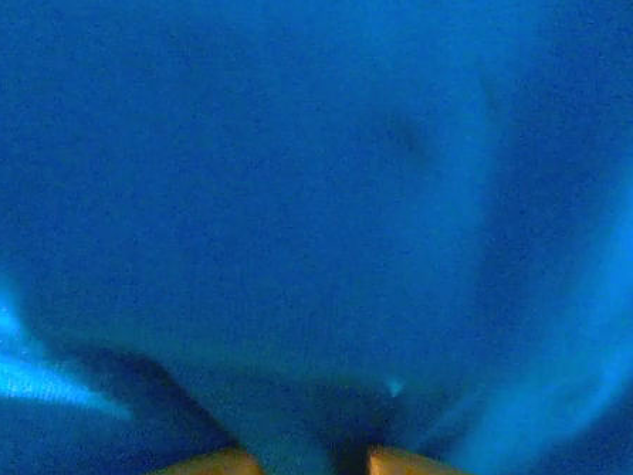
From where this photo was taken, how far away is the point at <399, 451>? [centimeters] Format: JSON
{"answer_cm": 8.4}
how far away is the point at <501, 383> from the camera in this shot
[centimeters] Format: JSON
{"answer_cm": 8.7}
Tell me how far into the scene the point at <348, 272> sits, measured from the camera. [centimeters] Format: JSON
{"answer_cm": 8.0}
how far apart the point at <195, 258> and the point at <178, 389>
[centimeters] Format: JSON
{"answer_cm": 1.9}
Roughly how far is the point at <501, 383> from the point at <399, 451> in the actual scene? [centimeters] Format: JSON
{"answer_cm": 1.9}
